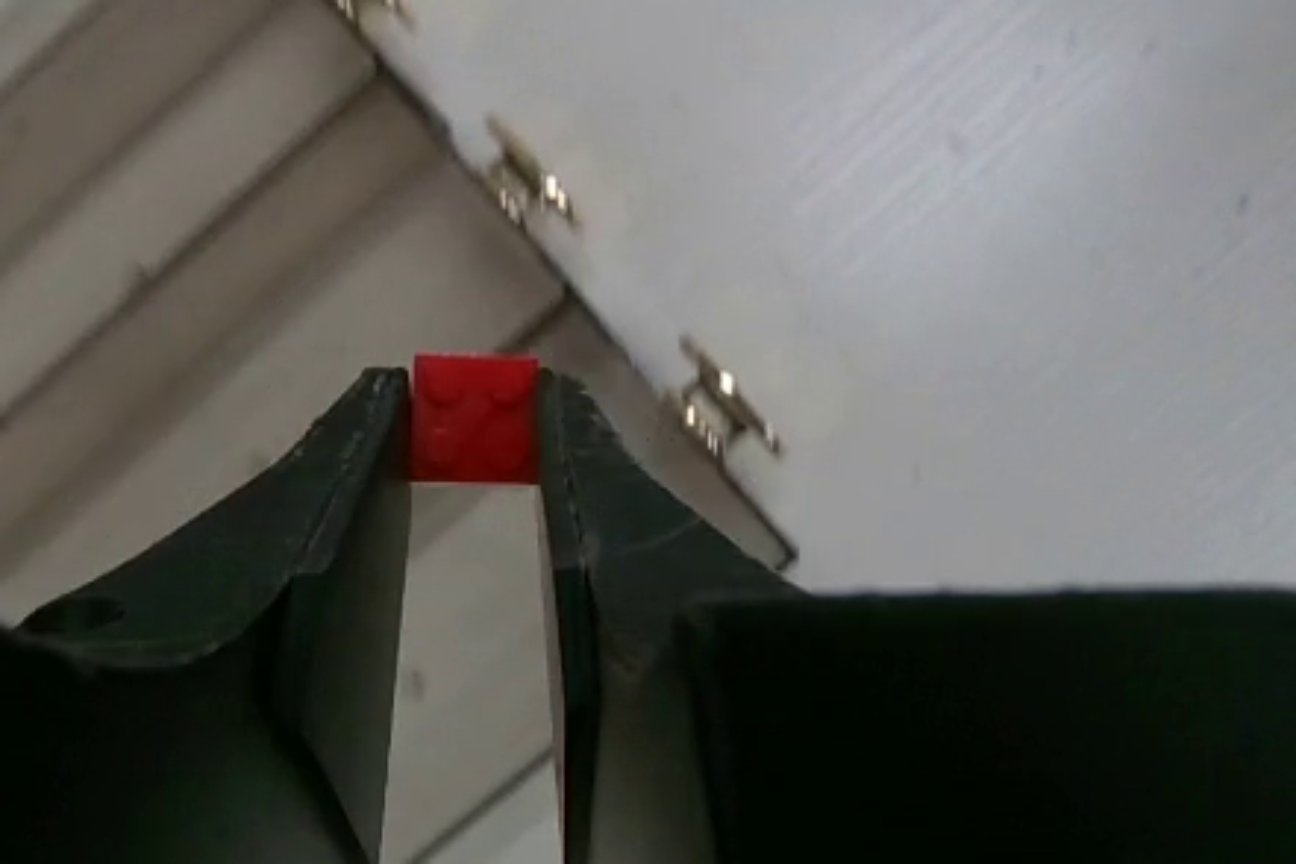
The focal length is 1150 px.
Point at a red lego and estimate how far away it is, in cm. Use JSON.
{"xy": [477, 436], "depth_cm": 14.1}
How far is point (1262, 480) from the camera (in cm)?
28.6
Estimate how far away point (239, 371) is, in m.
0.364
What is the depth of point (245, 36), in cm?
38.8
